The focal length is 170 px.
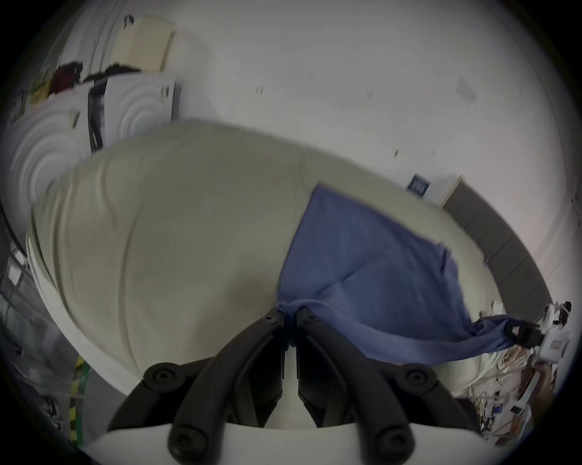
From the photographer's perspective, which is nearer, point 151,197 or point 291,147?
point 151,197

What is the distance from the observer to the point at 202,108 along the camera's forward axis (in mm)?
899

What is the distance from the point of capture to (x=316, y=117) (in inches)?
35.48

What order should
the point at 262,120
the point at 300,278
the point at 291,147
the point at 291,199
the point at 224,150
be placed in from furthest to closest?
the point at 262,120
the point at 291,147
the point at 224,150
the point at 291,199
the point at 300,278

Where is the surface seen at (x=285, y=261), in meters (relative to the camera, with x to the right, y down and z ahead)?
(-0.009, 0.044, 0.268)

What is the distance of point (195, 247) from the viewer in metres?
0.23

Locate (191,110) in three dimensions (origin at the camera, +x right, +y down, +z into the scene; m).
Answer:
(-0.727, -0.898, 0.904)

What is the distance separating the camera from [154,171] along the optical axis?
0.34 metres

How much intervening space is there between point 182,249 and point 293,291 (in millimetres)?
175

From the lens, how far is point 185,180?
0.34 meters

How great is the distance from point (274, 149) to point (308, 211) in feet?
1.40

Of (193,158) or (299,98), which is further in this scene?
(299,98)

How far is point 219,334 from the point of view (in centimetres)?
16.3

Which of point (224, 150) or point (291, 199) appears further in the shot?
point (224, 150)

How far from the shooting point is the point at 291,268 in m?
0.26

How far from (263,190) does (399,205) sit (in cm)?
56.5

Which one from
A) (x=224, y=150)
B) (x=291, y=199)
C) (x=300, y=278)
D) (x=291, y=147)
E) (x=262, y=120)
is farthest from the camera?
(x=262, y=120)

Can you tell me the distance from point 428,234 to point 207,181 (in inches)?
29.45

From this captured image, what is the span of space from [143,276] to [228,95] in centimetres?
119.4

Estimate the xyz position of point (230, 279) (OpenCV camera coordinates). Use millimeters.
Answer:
(-82, 63, 218)

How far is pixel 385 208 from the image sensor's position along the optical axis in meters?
0.55

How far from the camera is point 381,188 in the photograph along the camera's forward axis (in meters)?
0.71

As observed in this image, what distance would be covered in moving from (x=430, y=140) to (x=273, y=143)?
107.7cm
